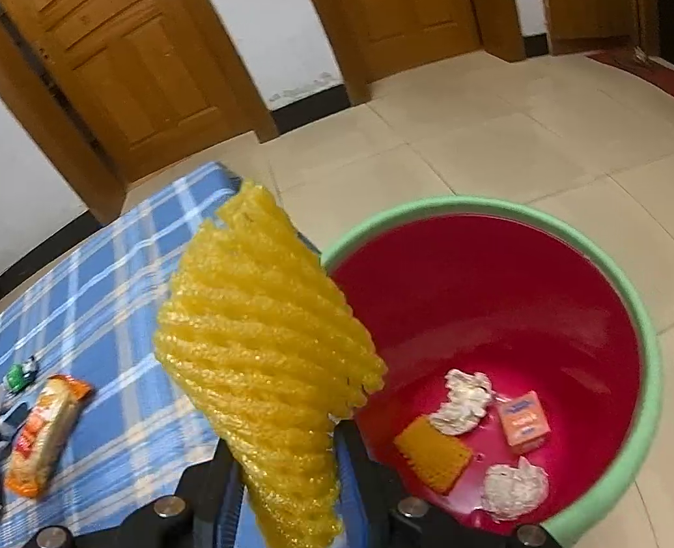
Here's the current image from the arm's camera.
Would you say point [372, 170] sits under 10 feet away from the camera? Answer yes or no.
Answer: Yes.
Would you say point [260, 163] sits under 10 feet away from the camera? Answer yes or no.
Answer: Yes.
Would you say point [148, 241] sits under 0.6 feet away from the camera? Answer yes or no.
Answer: No.
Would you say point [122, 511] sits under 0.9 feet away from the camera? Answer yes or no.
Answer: Yes.
